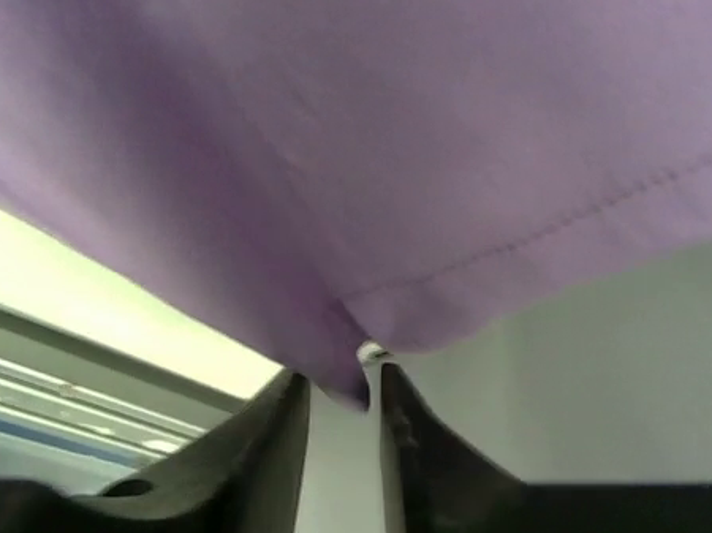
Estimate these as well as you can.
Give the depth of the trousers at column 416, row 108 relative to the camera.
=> ~0.105 m.
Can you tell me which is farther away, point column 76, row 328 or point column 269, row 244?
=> Point column 76, row 328.
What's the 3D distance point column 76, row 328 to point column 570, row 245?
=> ~0.134 m.
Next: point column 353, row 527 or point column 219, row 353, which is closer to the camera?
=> Point column 219, row 353.
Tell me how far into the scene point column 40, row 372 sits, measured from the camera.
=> ~0.201 m.
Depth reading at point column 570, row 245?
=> ~0.121 m.
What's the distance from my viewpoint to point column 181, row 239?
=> ~0.125 m.
